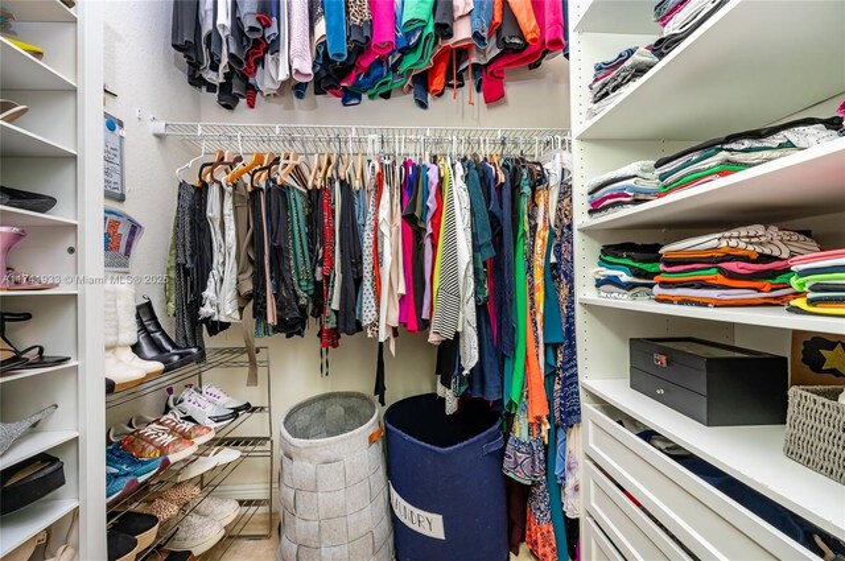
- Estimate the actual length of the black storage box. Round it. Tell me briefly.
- Somewhere around 36 cm.
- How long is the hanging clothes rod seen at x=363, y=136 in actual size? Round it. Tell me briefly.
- Roughly 156 cm at its longest.
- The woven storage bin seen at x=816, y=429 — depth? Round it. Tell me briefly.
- The depth is 72 cm.
